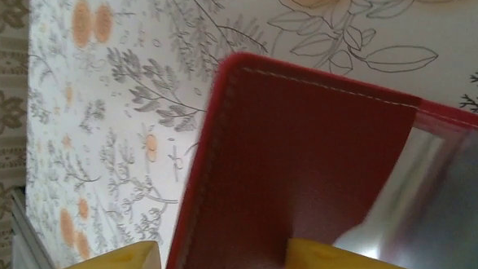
Question: Compute the displacement from the fingertips to the red card holder seen at (300, 147) in the end-effector frame. Use centimetres.
Answer: Right 1.9 cm, up 3.5 cm and forward 0.1 cm.

